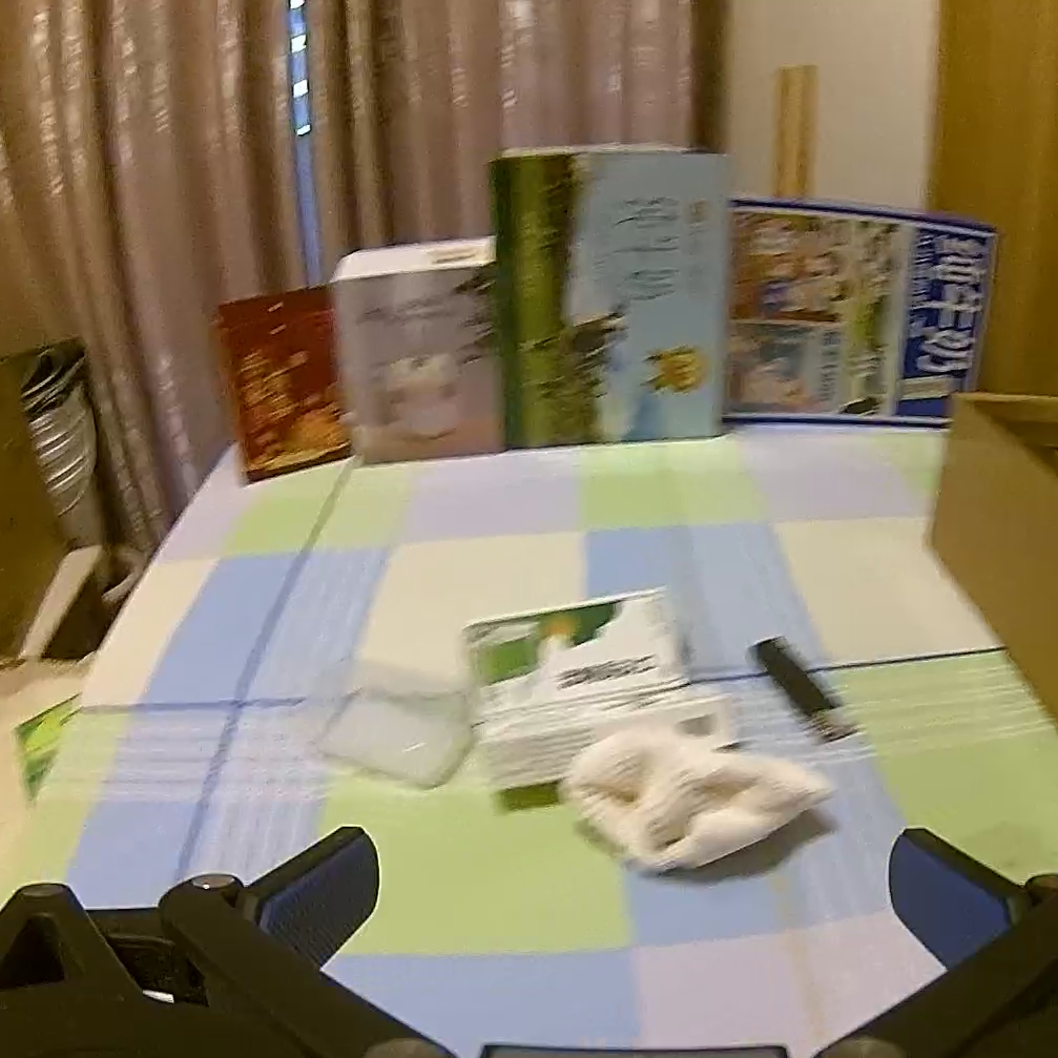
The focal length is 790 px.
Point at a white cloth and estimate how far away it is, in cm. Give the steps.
Location: (669, 801)
Edge pixels: (567, 775), (774, 829)
Size in pixels = sqrt((774 - 567)^2 + (829 - 775)^2) = 214 px
True size ≈ 9.7 cm
Distance from the camera = focal length * true size / size in pixels = 790 * 9.7 / 214 = 35.8 cm
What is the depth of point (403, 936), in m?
0.323
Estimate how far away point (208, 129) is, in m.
1.117
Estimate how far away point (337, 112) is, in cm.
115.2
